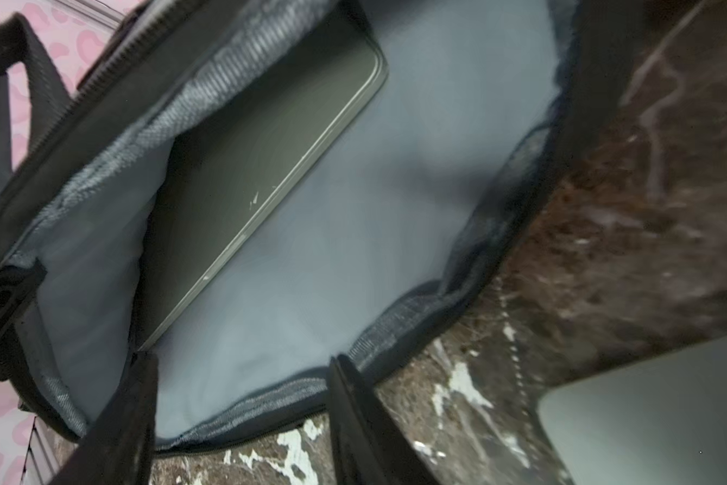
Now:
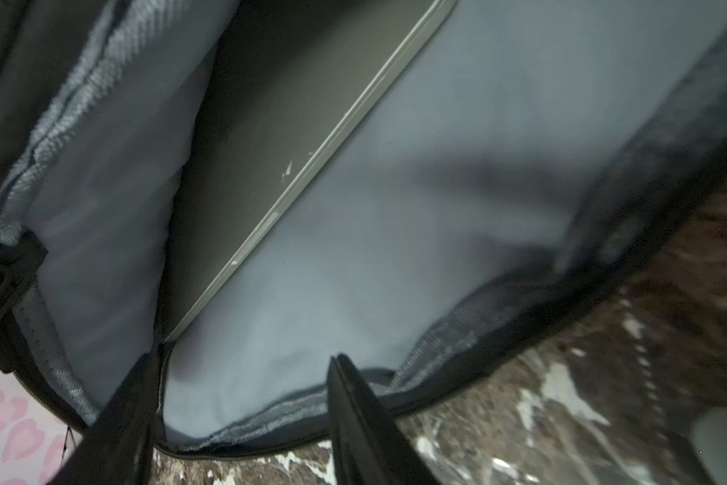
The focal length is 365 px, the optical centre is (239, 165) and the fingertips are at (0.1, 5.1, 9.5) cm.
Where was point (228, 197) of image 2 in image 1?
[203, 224]
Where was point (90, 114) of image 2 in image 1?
[114, 177]
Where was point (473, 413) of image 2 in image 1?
[400, 406]
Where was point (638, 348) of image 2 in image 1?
[512, 348]
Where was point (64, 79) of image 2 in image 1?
[99, 153]
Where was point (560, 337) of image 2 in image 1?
[461, 340]
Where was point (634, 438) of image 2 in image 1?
[508, 416]
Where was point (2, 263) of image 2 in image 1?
[10, 283]
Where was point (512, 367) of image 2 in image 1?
[428, 366]
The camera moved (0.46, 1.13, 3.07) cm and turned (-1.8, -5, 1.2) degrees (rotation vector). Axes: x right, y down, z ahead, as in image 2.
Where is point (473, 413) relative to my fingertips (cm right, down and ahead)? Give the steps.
In image 1: (400, 406)
Lens distortion: small
Corrected for the turn = (400, 406) rotated by (1.8, 5, -1.2) degrees = (441, 396)
Parallax in x = 441 − 473 = -32 px
Pixels from centre = 441 − 239 = 202 px
Depth = (focal length × move right − pixels from centre × move ahead) ÷ parallax = (365 × 0.46 − 202 × 3.07) ÷ (-32) = (167.9 − 620.14) ÷ (-32) = -452.24 ÷ (-32) = 14.1 cm
Right of the camera ≈ 9.1 cm
Down from the camera ≈ 9.0 cm
Offset = (right, down, depth) − fingertips = (9.1, 9.0, 14.1) − (0.1, 5.1, 9.5) = (9.0, 3.9, 4.6) cm
Between the fingers? no
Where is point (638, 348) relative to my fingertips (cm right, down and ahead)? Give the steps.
In image 1: (512, 348)
Lens distortion: small
Corrected for the turn = (512, 348) rotated by (1.8, 5, -1.2) degrees = (564, 340)
Parallax in x = 564 − 638 = -74 px
Pixels from centre = 564 − 239 = 325 px
Depth = (focal length × move right − pixels from centre × move ahead) ÷ parallax = (365 × 0.46 − 325 × 3.07) ÷ (-74) = (167.9 − 997.75) ÷ (-74) = -829.85 ÷ (-74) = 11.2 cm
Right of the camera ≈ 12.3 cm
Down from the camera ≈ 5.3 cm
Offset = (right, down, depth) − fingertips = (12.3, 5.3, 11.2) − (0.1, 5.1, 9.5) = (12.2, 0.2, 1.7) cm
Between the fingers? no
